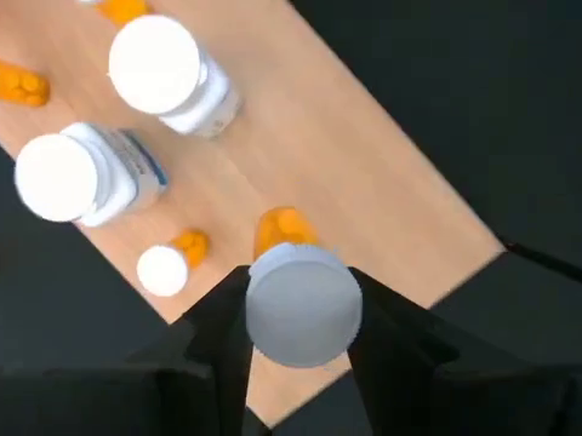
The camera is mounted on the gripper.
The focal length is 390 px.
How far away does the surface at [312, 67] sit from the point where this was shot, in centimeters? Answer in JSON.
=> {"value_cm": 23.9}
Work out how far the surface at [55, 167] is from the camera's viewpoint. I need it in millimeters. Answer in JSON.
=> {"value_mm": 166}
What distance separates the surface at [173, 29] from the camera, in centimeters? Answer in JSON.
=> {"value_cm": 15.9}
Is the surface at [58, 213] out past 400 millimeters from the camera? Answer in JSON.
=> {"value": false}
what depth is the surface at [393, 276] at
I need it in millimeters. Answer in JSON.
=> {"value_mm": 256}
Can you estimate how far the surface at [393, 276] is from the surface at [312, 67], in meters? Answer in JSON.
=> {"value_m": 0.140}
